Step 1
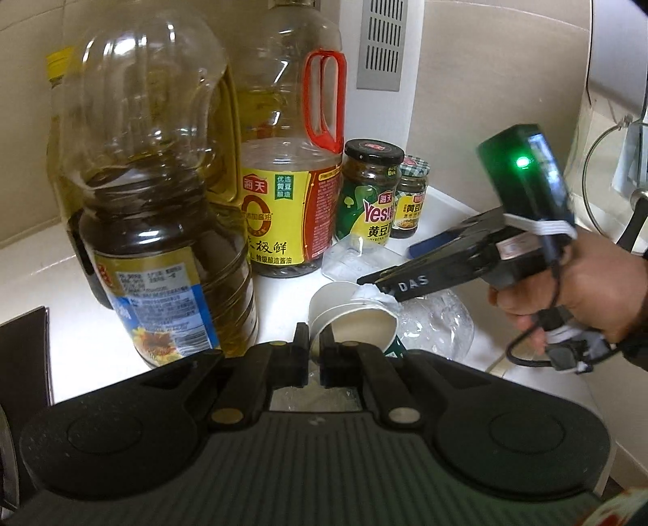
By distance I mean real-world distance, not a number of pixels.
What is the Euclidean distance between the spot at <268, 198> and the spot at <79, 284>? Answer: ~256 mm
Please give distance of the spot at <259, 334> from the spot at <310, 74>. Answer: ~226 mm
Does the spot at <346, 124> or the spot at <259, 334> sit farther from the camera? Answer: the spot at <346, 124>
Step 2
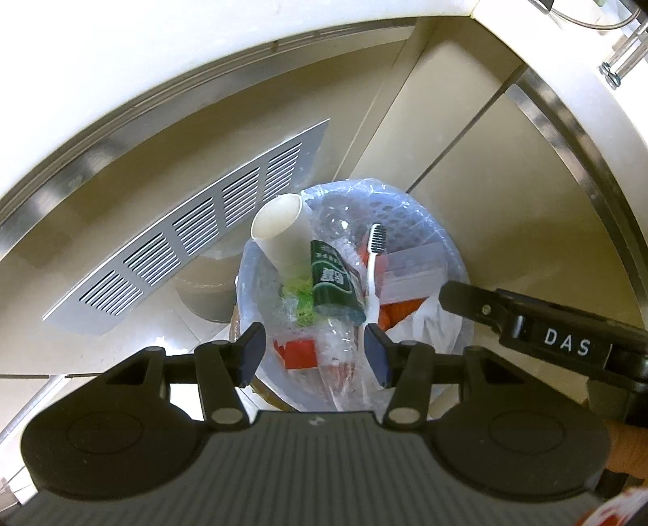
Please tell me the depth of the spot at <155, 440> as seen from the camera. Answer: ~51 mm
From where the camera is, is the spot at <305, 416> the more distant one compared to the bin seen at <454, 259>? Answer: no
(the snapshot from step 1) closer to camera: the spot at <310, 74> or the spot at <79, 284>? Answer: the spot at <310, 74>
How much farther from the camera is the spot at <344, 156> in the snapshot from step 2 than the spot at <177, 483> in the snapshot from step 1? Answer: 277 mm
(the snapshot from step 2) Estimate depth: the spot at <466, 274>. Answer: ~324 mm
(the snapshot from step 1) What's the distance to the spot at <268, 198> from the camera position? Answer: ~255 mm
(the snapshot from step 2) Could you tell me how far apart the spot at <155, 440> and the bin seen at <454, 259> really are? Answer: ~342 mm
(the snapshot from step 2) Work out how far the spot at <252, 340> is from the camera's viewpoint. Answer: ~118 mm
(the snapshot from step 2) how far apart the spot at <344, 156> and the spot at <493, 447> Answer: ~307 mm
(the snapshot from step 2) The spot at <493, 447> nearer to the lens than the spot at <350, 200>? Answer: yes
